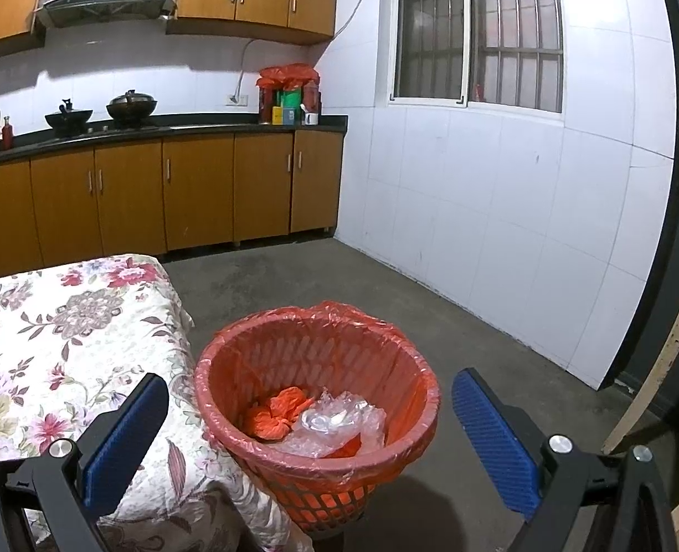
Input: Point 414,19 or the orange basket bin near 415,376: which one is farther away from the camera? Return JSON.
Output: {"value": "point 414,19"}
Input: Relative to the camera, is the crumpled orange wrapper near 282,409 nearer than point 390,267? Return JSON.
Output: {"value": true}
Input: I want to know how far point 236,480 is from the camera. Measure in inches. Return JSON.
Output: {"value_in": 10}
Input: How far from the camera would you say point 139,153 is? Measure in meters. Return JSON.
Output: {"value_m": 1.48}
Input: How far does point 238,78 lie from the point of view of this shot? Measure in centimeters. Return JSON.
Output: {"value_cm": 210}
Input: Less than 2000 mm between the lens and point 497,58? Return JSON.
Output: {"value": true}
